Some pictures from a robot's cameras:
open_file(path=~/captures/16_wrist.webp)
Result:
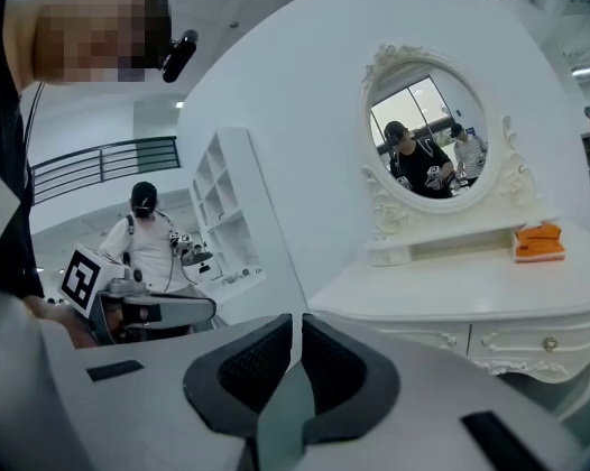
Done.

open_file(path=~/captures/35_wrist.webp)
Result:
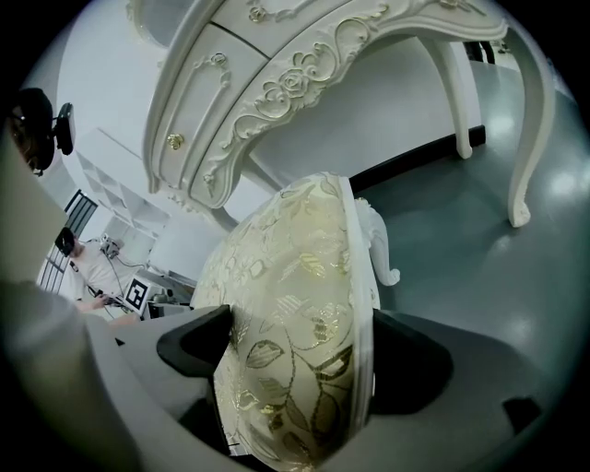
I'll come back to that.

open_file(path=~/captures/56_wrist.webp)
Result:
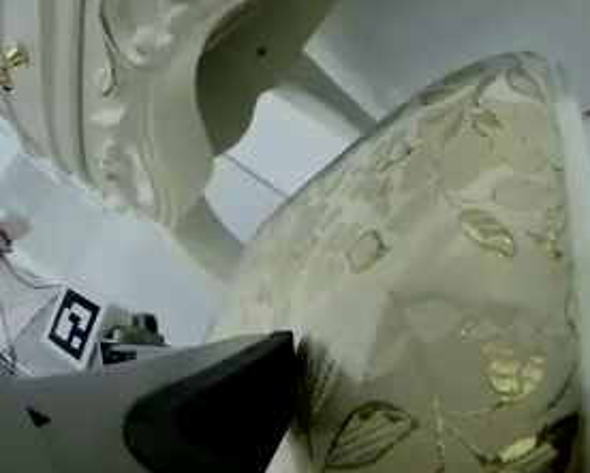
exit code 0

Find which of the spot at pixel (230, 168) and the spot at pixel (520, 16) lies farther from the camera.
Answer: spot at pixel (230, 168)
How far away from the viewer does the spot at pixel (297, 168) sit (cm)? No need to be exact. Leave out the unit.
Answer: 100
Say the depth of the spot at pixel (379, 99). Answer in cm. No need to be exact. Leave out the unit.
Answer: 62
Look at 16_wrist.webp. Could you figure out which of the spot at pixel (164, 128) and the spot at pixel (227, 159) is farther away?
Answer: spot at pixel (164, 128)
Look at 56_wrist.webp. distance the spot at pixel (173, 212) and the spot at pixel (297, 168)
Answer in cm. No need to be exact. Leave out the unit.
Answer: 75
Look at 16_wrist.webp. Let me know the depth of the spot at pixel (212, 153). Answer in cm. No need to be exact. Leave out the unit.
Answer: 124
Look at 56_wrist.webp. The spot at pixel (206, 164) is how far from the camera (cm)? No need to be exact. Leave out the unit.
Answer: 28
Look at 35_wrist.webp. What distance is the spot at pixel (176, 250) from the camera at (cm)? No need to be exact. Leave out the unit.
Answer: 77
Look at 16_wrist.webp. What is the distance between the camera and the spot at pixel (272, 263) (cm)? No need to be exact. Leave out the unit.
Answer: 118
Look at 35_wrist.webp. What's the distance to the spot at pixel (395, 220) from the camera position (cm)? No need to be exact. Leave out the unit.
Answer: 51
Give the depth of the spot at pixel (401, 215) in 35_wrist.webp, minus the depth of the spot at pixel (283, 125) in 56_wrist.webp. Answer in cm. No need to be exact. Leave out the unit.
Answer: -35
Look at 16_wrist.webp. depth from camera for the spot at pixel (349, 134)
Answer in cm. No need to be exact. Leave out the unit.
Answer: 70
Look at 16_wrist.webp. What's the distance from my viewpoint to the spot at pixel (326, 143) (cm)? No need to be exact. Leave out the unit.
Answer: 80
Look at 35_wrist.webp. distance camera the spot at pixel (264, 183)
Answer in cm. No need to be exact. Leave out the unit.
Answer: 68
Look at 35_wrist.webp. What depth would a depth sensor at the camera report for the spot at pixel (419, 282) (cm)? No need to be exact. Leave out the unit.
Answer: 36
